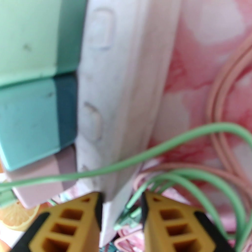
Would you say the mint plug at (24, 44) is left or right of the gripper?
Confirmed: left.
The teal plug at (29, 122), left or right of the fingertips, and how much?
3.9 cm to the left to line up with the teal plug at (29, 122).
